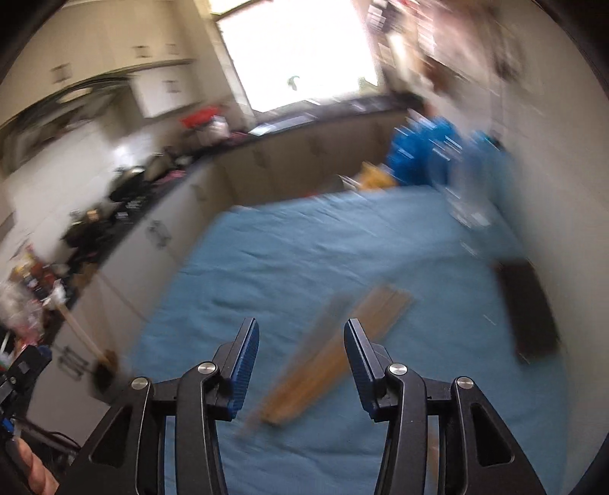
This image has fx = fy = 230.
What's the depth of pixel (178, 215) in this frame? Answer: In camera coordinates, pixel (178, 215) has a depth of 119.0 cm.
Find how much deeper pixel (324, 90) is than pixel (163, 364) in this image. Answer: Subtracting the depth of pixel (163, 364) from that of pixel (324, 90) gives 120.4 cm.
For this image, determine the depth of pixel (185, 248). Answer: Relative to the camera, pixel (185, 248) sits at a depth of 124.5 cm.
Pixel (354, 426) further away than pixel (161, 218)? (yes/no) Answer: no
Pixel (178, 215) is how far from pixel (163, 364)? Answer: Pixel (163, 364) and pixel (178, 215) sit about 108.7 cm from each other.
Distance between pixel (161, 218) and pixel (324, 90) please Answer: Pixel (324, 90) lies at a distance from pixel (161, 218) of about 155.9 cm.
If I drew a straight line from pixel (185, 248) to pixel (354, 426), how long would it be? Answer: The direct distance between pixel (185, 248) and pixel (354, 426) works out to 130.0 cm.
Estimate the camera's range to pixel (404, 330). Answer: The z-distance from the camera to pixel (404, 330) is 25.8 cm.
